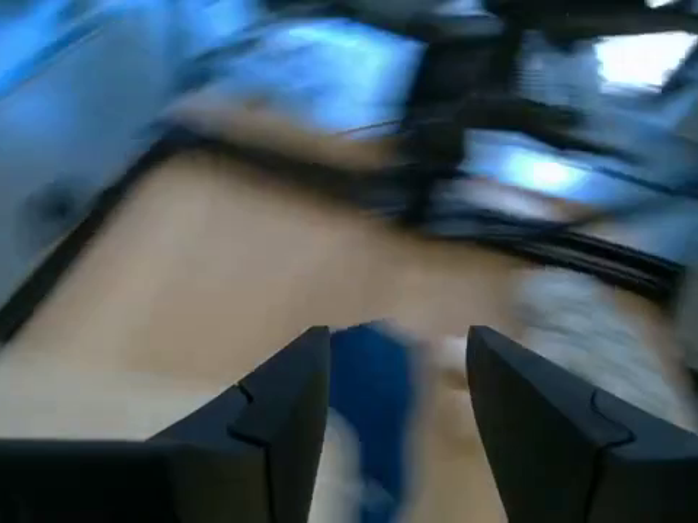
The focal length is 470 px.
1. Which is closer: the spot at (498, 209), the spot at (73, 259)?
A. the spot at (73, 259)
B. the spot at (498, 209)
A
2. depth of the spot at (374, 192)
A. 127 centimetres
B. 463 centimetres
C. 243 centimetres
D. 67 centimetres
D
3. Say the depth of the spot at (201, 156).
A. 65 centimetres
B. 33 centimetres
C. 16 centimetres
A
